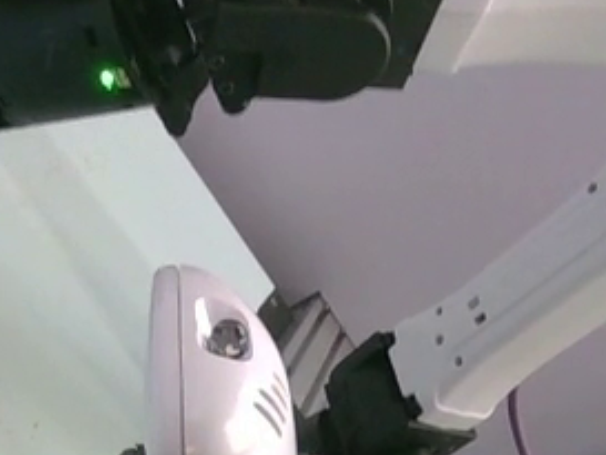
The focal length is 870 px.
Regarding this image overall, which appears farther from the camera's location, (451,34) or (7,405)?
(7,405)

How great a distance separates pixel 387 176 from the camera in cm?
83.2

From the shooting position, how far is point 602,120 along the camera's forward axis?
0.777 meters

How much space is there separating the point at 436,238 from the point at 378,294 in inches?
3.14

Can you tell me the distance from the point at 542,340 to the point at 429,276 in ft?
1.254

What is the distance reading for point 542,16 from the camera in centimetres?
29.0

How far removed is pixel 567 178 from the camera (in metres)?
0.796

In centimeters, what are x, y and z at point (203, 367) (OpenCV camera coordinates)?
(-1.3, 1.8, 11.0)

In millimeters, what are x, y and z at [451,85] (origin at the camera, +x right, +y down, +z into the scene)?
(129, -122, 797)

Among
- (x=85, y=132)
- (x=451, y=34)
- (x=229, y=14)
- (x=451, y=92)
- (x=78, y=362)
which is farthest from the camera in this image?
(x=451, y=92)

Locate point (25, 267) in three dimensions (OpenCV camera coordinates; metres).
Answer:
(-0.163, 0.023, 0.500)

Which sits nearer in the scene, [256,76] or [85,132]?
[256,76]

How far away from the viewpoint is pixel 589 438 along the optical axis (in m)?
0.841

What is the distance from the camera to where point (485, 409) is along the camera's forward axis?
0.503m

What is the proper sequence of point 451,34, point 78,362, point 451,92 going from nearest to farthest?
point 451,34 < point 78,362 < point 451,92

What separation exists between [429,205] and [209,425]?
0.737 metres

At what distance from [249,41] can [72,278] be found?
0.322 metres

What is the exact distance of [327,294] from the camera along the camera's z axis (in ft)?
2.872

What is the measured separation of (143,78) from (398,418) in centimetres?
30.3

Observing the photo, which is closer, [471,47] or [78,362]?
[471,47]

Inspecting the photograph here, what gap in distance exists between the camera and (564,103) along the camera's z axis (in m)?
0.780

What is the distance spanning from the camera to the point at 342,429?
0.533 metres
